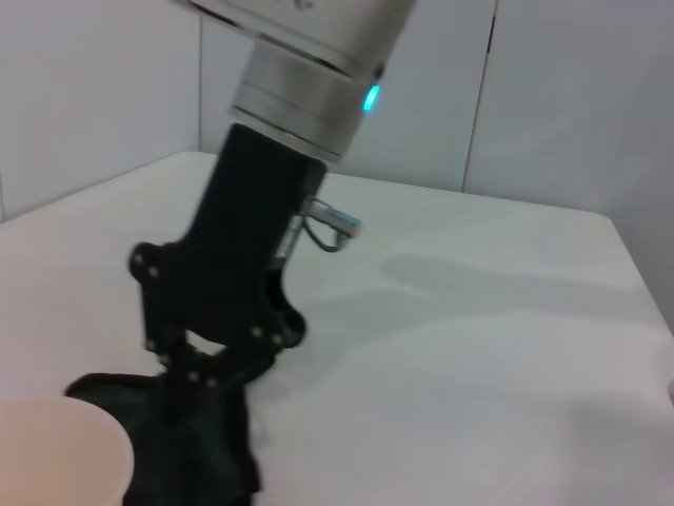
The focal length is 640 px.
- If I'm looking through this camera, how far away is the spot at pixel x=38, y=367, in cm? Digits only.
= 39.4
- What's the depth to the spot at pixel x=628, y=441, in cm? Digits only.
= 38.5
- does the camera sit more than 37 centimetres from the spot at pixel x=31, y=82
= yes
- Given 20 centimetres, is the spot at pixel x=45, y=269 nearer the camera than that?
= no
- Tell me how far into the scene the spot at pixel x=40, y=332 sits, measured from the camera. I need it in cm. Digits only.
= 43.0
